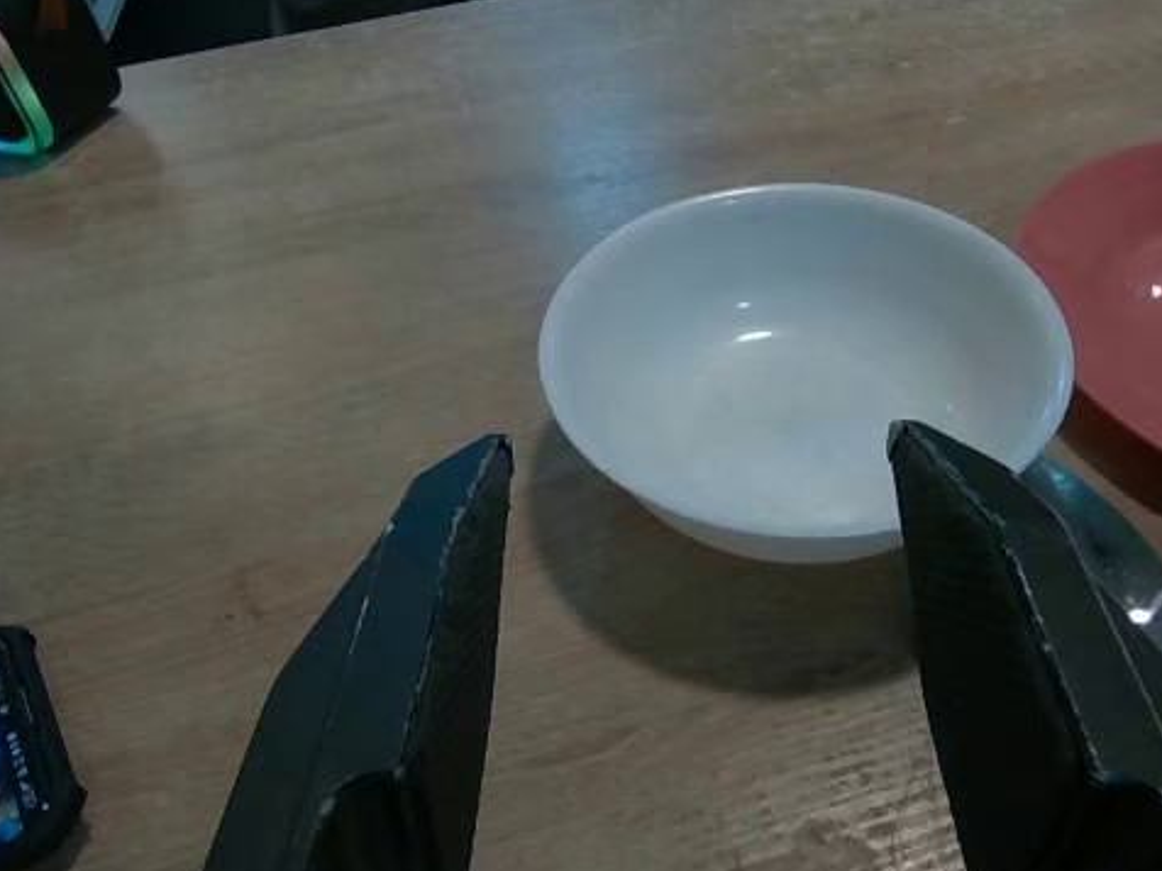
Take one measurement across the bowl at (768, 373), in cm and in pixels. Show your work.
True size: about 14.7 cm
Edge pixels: (540, 373), (1070, 373)
Size in pixels = 1070 - 540 = 530 px
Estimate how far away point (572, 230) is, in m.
0.42
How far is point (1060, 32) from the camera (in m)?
0.51
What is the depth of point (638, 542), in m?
0.30
